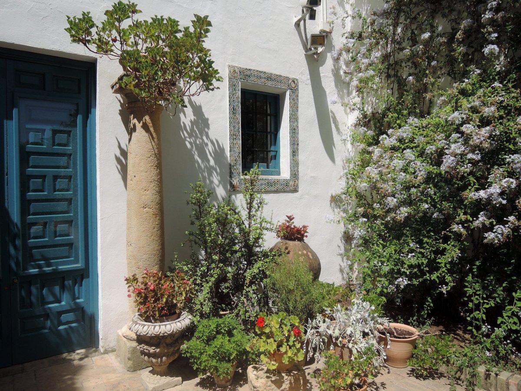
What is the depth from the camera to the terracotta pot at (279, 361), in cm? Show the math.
Edge pixels: (277, 351), (286, 372)
Physical size across the view ≈ 20.0 cm
Size in the image = √((286 - 277)² + (372 - 351)²) = 23 px
Focal length ≈ 370 px
Distance = focal length × physical size / size in the image = 370 × 20.0 / 23 = 321.7 cm
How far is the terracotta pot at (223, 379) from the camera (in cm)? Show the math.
Edge pixels: (213, 376), (236, 365)
Physical size across the view ≈ 24.3 cm
Size in the image = √((236 - 213)² + (376 - 365)²) = 25 px
Distance = focal length × physical size / size in the image = 370 × 24.3 / 25 = 359.6 cm
